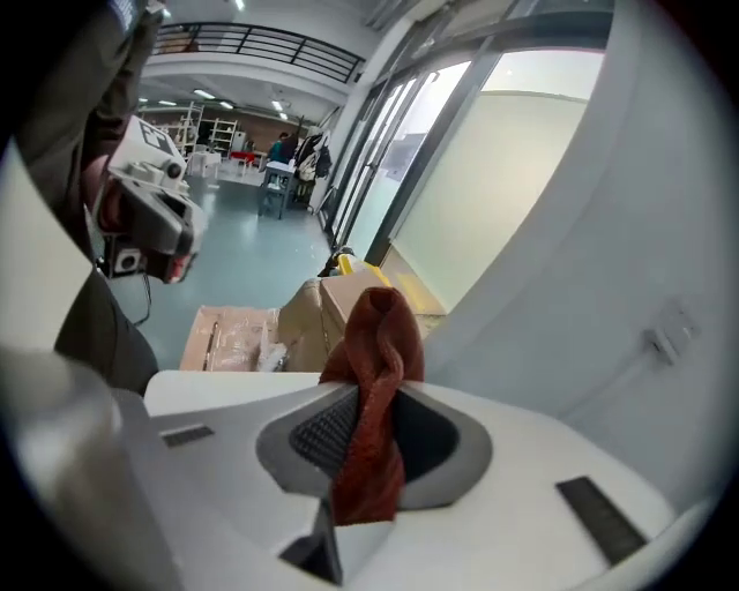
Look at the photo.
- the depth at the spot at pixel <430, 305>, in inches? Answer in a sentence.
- In camera coordinates, the spot at pixel <430, 305> has a depth of 39.9 inches.
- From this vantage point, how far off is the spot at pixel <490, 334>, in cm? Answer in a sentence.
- Along the camera's viewing axis, the spot at pixel <490, 334> is 34.4 centimetres out.
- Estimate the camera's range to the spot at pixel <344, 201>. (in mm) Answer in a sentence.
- The camera sees the spot at pixel <344, 201> at a depth of 2192 millimetres.
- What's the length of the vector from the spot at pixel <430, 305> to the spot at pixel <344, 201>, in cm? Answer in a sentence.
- Taking depth into account, the spot at pixel <430, 305> and the spot at pixel <344, 201> are 191.2 centimetres apart.
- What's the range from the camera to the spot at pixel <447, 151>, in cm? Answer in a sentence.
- Measured from the camera, the spot at pixel <447, 151> is 85.8 centimetres away.
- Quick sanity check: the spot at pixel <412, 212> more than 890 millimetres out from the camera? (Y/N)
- Y
